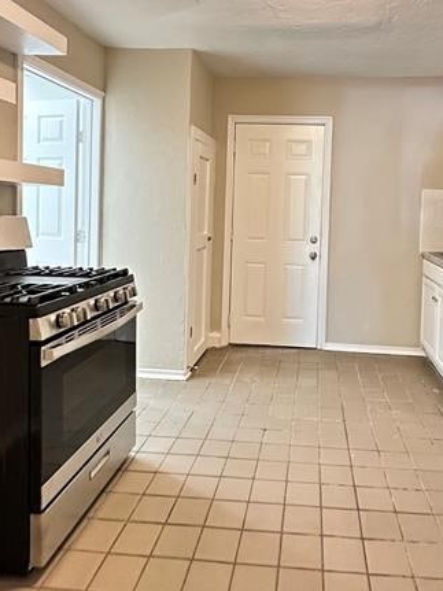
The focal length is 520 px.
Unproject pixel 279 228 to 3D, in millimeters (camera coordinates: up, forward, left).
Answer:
(597, 4471, -511)

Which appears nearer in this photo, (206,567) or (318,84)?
(206,567)

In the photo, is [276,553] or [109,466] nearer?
[276,553]

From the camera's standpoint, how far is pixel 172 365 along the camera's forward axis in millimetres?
3892

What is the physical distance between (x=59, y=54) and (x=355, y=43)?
6.27 feet

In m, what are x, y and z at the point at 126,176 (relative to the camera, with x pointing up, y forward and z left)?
(0.87, 3.73, 0.67)

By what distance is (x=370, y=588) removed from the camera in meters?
1.85

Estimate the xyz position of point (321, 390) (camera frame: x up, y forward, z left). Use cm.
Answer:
(-63, 364, -70)

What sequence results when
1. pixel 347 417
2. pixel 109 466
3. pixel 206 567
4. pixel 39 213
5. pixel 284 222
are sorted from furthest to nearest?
pixel 284 222 > pixel 39 213 > pixel 347 417 > pixel 109 466 > pixel 206 567

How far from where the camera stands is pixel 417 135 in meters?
4.10

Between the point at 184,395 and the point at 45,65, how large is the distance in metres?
2.19

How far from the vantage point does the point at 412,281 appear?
4.31 meters

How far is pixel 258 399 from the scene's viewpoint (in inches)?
137

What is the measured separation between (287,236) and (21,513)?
10.1ft

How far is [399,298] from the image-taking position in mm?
4352

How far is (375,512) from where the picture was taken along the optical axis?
88.9 inches

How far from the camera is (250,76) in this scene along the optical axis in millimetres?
4214

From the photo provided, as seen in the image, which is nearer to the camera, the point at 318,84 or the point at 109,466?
the point at 109,466

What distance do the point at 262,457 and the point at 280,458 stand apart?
0.09 metres

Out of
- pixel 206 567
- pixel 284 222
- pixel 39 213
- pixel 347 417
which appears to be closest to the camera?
pixel 206 567

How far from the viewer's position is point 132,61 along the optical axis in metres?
3.60

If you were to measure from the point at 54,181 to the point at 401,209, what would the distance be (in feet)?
9.39

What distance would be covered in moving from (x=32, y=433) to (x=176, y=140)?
2340mm
